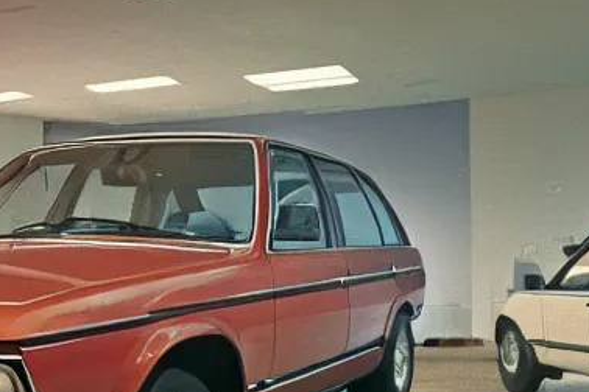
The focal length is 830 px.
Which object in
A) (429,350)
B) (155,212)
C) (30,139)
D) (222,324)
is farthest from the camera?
(30,139)

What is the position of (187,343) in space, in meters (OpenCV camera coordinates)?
(-0.40, 0.55, 3.18)

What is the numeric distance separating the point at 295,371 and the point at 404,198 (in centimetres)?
1053

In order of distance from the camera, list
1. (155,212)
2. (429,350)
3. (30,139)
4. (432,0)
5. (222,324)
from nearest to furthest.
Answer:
(222,324)
(155,212)
(432,0)
(429,350)
(30,139)

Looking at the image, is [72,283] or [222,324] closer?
[72,283]

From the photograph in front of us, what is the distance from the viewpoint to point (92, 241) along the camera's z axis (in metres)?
3.62

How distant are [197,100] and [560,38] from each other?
663cm

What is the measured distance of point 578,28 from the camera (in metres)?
9.48

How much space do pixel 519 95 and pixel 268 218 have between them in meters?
10.1

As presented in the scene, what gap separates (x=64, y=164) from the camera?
4538mm

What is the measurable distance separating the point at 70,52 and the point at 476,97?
20.4 feet

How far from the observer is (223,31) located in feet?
32.9

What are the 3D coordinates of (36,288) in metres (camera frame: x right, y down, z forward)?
(-0.79, 0.29, 2.71)

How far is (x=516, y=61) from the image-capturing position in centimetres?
1105

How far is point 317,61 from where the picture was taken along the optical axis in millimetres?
11488

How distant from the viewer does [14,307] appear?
252cm

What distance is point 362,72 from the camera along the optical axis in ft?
39.5

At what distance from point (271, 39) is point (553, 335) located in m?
5.54

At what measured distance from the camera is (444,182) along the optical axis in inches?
552

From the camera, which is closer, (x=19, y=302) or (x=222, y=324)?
(x=19, y=302)

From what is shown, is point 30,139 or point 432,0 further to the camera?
point 30,139

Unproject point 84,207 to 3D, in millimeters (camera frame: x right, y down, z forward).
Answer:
(-1026, 66, 4334)

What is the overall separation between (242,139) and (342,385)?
5.18 feet
